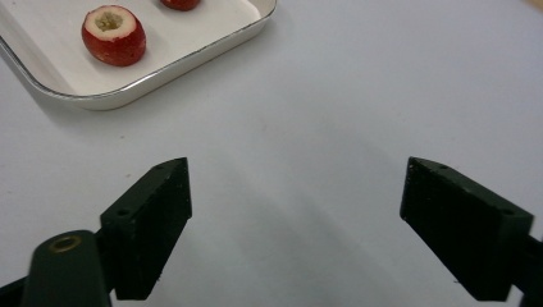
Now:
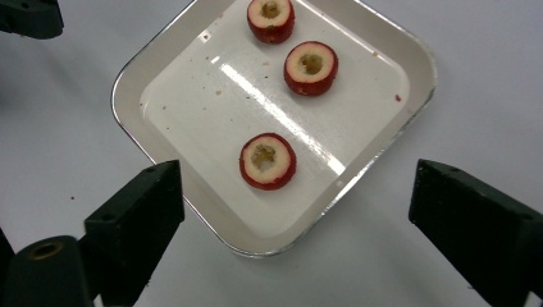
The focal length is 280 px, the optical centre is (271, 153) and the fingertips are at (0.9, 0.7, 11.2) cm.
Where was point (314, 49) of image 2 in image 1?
out of view
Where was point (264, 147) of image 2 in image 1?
[113, 17]
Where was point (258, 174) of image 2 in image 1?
[97, 31]
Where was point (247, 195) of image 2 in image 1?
[87, 69]
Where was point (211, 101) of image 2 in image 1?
out of view
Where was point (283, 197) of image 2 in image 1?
[126, 76]
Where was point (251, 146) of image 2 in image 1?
[98, 11]
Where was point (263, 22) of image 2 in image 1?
out of view
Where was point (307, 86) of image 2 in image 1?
out of view
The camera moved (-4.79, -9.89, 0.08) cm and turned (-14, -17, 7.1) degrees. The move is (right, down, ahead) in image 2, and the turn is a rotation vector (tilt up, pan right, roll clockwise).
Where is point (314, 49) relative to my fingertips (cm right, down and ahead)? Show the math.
Match in image 1: out of view, so can't triangulate
Depth by eye ≈ 15.3 cm
Right of the camera = (x − centre x) × depth ÷ focal length = (314 − 271) × 15.3 ÷ 280 = 2.3 cm
Down from the camera = (y − centre y) × depth ÷ focal length = (49 − 153) × 15.3 ÷ 280 = -5.7 cm
From the fingertips = (right, down, depth) − fingertips = (2.3, -5.7, 15.3) − (0.9, 0.7, 11.2) = (1.4, -6.4, 4.1) cm
If I closed now, would that point be between the fingertips? no
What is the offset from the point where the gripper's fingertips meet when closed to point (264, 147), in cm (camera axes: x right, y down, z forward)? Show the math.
Match in image 1: (113, 17)
Lens distortion: small
Without the rotation = (113, 17) rotated by (14, 17, -7.1) degrees = (176, -38)
Disparity in y = -38 − 147 = -185 px
Pixels from centre = -38 − 153 = -191 px
Depth = (focal length × move down − pixels from centre × move ahead) ÷ disparity = (280 × (-9.89) − (-191) × 0.08) ÷ (-185) = (-2769.2 − (-15.28)) ÷ (-185) = -2753.92 ÷ (-185) = 14.9 cm
Right of the camera = (x − centre x) × depth ÷ focal length = (264 − 271) × 14.9 ÷ 280 = -0.4 cm
Down from the camera = (y − centre y) × depth ÷ focal length = (147 − 153) × 14.9 ÷ 280 = -0.3 cm
From the fingertips = (right, down, depth) − fingertips = (-0.4, -0.3, 14.9) − (0.9, 0.7, 11.2) = (-1.3, -1.0, 3.7) cm
If I closed now, would that point be between the fingertips? no
